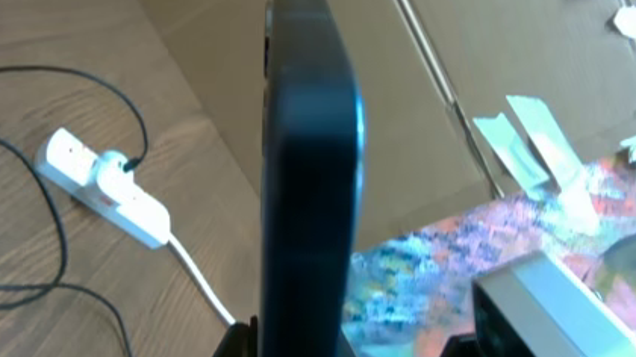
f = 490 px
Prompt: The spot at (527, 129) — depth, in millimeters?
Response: 982 mm

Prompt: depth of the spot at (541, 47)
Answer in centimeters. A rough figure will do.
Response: 93 cm

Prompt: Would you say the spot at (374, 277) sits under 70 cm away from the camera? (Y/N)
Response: N

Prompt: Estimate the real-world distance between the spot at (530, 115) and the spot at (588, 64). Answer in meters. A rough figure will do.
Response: 0.13 m

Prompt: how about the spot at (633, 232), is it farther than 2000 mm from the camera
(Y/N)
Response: N

